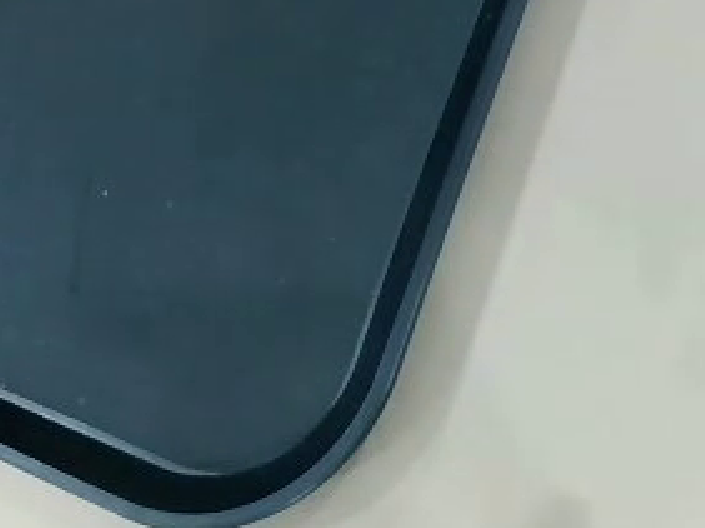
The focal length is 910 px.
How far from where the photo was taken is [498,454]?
0.22 metres

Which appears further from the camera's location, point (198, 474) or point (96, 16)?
point (96, 16)

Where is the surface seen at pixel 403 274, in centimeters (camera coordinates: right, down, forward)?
(1.3, 0.2, 23.3)

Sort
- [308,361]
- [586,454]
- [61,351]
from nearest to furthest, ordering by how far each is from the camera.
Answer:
[586,454]
[308,361]
[61,351]

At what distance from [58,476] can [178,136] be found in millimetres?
104

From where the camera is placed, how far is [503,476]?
0.22 m

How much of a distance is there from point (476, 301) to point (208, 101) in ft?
0.33

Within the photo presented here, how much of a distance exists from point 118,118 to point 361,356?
109 mm

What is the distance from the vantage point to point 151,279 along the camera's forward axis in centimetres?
25.8

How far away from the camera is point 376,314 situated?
236 mm

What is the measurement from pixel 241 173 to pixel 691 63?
0.13 metres

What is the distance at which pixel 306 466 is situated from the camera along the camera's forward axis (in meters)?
0.22

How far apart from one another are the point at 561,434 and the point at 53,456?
14.2cm

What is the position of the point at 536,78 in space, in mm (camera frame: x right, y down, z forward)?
(49, -52, 242)

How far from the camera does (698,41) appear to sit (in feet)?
0.76

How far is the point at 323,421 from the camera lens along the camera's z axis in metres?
0.23

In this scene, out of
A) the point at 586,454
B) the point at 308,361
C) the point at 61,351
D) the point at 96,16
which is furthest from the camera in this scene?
the point at 96,16

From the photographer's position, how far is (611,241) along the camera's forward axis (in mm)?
227

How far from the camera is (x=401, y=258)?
0.24 m

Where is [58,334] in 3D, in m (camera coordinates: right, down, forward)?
(-0.089, 0.019, 0.263)

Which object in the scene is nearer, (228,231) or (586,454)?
(586,454)

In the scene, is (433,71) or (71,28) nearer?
(433,71)

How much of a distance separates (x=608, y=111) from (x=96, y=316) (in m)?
0.16
